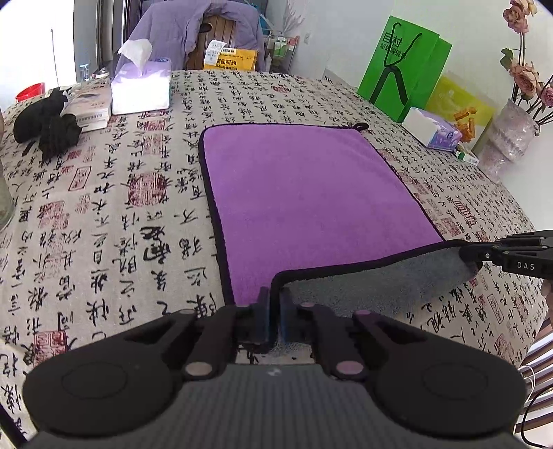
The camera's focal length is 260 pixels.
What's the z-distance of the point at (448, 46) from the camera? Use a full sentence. In camera coordinates, the point at (448, 46) has a depth of 16.1 in.
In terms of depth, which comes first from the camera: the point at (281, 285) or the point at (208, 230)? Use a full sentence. Of the point at (281, 285) and the point at (208, 230), the shallower in depth is the point at (281, 285).
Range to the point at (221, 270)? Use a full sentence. The point at (221, 270) lies at roughly 8.5 in from the camera.
